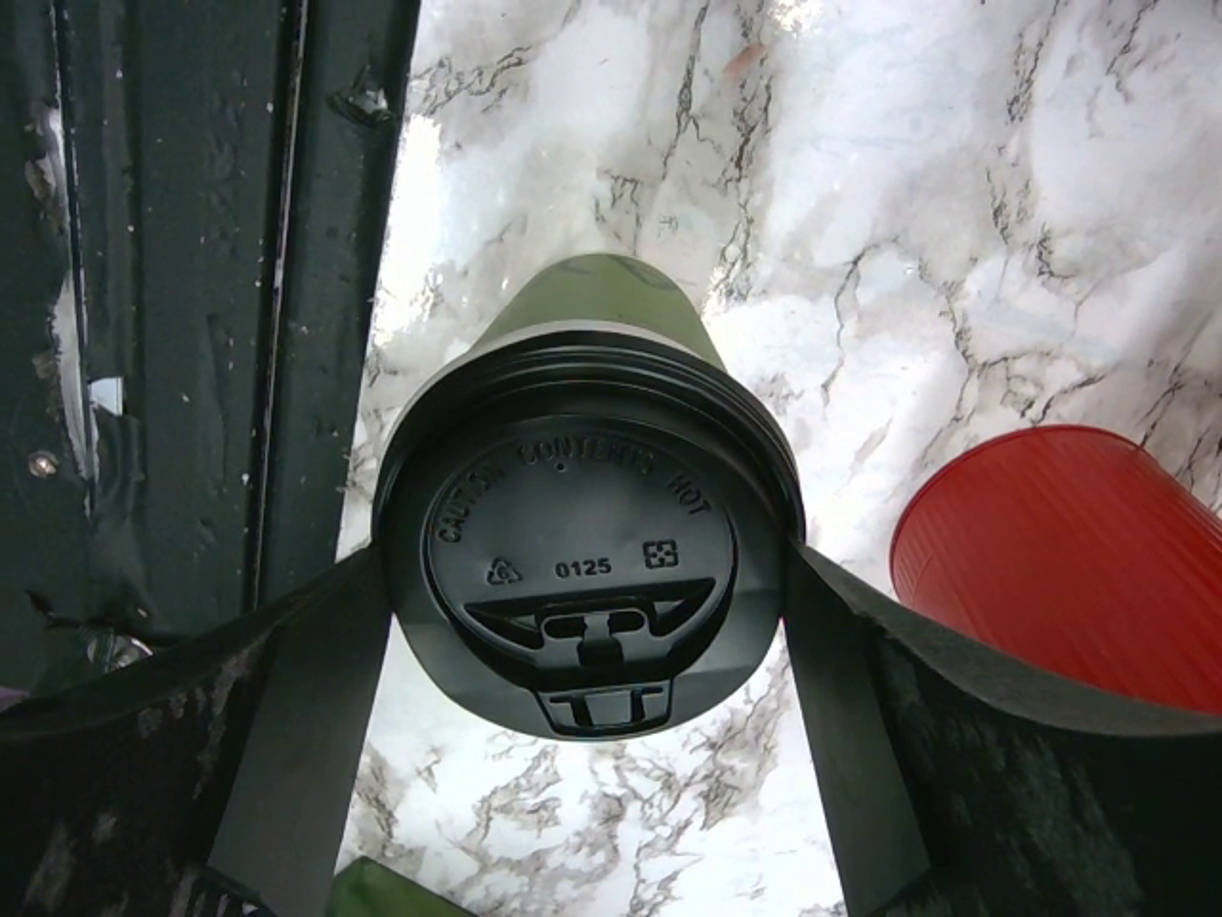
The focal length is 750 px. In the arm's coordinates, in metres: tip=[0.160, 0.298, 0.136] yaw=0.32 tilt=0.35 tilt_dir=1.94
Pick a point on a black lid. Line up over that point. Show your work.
Black lid: at (587, 511)
Spot straight below the gripper: (585, 561)
Gap right in the picture ≈ 0.001 m
Gap up in the picture ≈ 0.015 m
Picture right, in the arm's axes = (cos(yaw), sin(yaw)) = (cos(0.32), sin(0.32)) = (0.949, 0.315)
Picture up, in the arm's axes = (-sin(yaw), cos(yaw)) = (-0.315, 0.949)
Move = gap right × picture right + gap up × picture up = 0.001 × (0.949, 0.315) + 0.015 × (-0.315, 0.949) = (-0.004, 0.015) m
Goal = tip + move = (0.160, 0.298) + (-0.004, 0.015) = (0.156, 0.313) m
Distance to move = √((-0.004)² + 0.015²) = 0.016 m
Already lined up (within 0.02 m)? 0.016 < 0.02, so yes
